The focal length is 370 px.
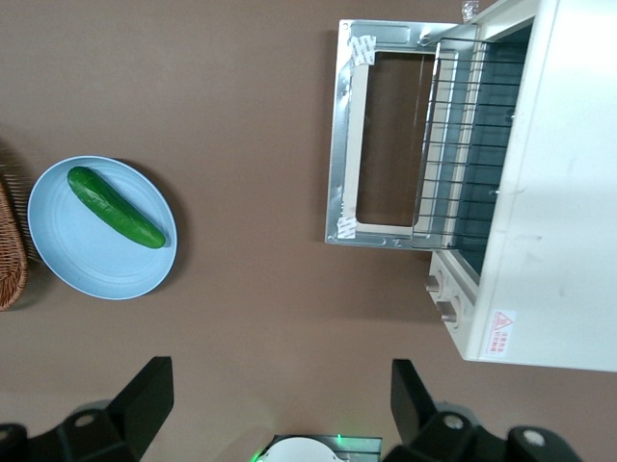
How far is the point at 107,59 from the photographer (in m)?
0.50

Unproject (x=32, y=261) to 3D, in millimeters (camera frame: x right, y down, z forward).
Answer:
(-458, 49, 601)

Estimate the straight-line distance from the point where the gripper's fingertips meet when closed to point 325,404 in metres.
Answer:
0.57

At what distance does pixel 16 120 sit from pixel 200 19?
30.8cm

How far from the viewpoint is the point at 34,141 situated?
0.54m

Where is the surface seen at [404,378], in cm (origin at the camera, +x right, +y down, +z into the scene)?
(2.9, 4.7, 11.9)

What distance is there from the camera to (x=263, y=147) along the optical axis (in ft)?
1.74

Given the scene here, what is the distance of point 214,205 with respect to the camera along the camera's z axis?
0.56 m

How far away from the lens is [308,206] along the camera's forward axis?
1.825 ft

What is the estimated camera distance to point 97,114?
52.5 centimetres

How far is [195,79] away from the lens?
506 millimetres

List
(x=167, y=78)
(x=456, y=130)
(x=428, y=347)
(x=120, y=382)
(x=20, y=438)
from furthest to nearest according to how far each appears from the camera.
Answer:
(x=120, y=382) > (x=428, y=347) > (x=167, y=78) > (x=456, y=130) > (x=20, y=438)

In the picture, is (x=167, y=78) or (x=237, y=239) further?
(x=237, y=239)

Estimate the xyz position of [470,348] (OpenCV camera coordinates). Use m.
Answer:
(0.164, 0.122, 0.384)

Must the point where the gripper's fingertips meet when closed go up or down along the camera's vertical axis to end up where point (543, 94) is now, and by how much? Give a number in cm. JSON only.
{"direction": "up", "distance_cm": 16.6}

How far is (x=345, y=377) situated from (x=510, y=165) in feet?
1.52

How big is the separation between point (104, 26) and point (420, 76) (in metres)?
0.43

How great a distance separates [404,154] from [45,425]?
82.4cm

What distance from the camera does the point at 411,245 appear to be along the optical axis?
51.5 centimetres

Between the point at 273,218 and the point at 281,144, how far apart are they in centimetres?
11.1

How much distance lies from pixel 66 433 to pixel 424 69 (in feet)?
1.73

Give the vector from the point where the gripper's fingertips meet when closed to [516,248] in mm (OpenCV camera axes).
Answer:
(200, -37, 190)

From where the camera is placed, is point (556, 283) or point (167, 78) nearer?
point (556, 283)

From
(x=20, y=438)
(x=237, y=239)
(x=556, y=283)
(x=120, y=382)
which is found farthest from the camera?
(x=120, y=382)

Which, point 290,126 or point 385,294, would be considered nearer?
point 290,126

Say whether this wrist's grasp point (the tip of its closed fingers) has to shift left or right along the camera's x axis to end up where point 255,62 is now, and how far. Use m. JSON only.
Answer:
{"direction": "left", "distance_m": 0.067}

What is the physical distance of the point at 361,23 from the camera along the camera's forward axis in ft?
1.47
